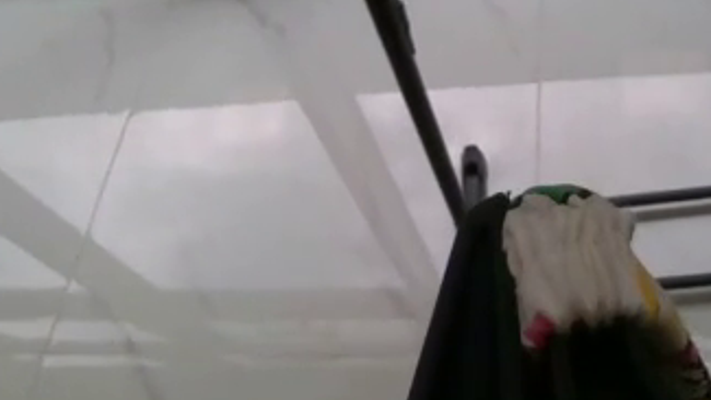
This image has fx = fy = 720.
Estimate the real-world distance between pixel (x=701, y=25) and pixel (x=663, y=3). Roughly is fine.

3 inches

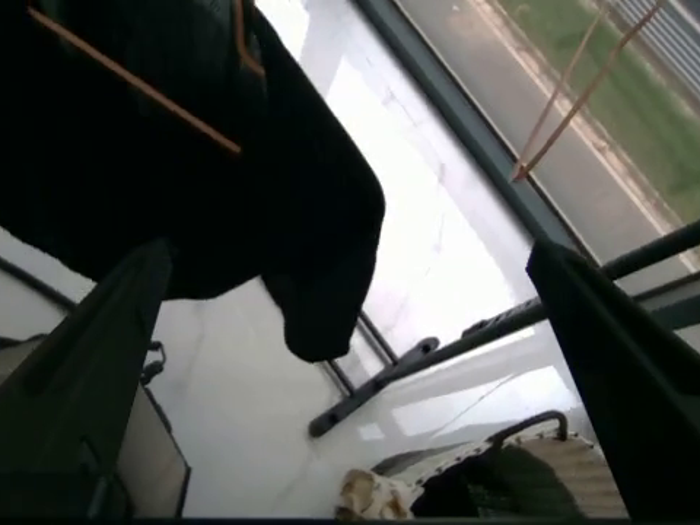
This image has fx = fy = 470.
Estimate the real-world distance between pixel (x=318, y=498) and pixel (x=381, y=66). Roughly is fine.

49 inches

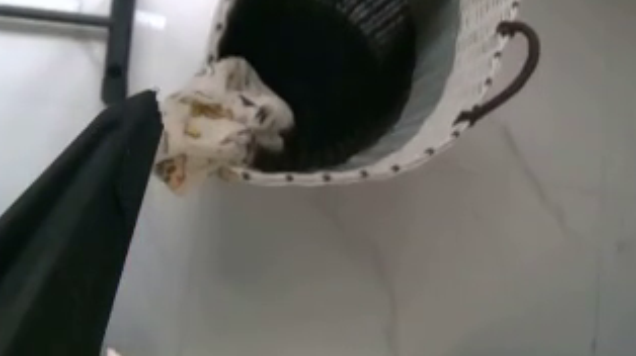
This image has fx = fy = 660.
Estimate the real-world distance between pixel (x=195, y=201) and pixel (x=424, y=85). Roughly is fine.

17 inches

